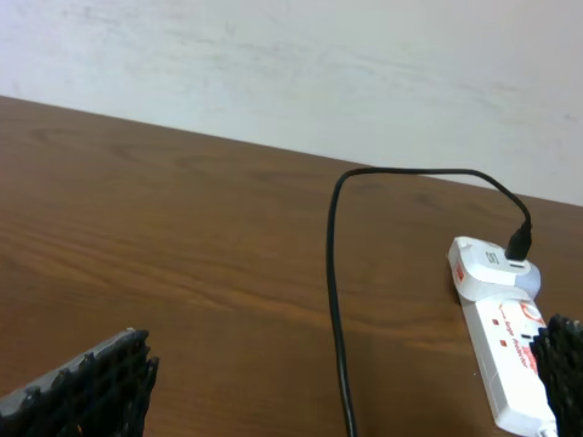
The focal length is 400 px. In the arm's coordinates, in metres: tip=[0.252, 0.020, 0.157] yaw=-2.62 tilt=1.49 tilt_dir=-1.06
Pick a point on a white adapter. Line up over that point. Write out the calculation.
White adapter: pixel (497, 281)
Spot straight below the gripper: below the picture
Offset right in the picture ≈ 0.156 m
Offset up in the picture ≈ 0.197 m
Picture right, in the arm's axes = (cos(yaw), sin(yaw)) = (cos(-2.62), sin(-2.62)) = (-0.867, -0.498)
Picture up, in the arm's axes = (-sin(yaw), cos(yaw)) = (0.498, -0.867)
Move = offset right × picture right + offset up × picture up = 0.156 × (-0.867, -0.498) + 0.197 × (0.498, -0.867) = (-0.037, -0.248) m
Target = tip + move = (0.252, 0.020) + (-0.037, -0.248) = (0.215, -0.228) m
Distance to move = √((-0.037)² + (-0.248)²) = 0.251 m
Lined up before the move (within 0.02 m)? 0.251 ≥ 0.02, so no
